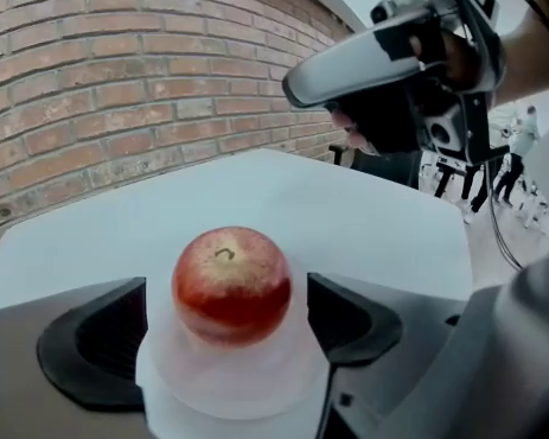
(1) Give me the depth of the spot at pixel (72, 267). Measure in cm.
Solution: I'd estimate 13.6 centimetres.
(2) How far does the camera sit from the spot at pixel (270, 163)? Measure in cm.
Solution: Roughly 47.7 centimetres.
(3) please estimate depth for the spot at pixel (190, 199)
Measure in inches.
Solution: Roughly 11.7 inches.
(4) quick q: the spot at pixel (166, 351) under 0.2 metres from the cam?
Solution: yep
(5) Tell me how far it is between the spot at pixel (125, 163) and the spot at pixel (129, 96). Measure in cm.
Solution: Best guess: 15.4 centimetres.
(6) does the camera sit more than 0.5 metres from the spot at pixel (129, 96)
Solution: nope
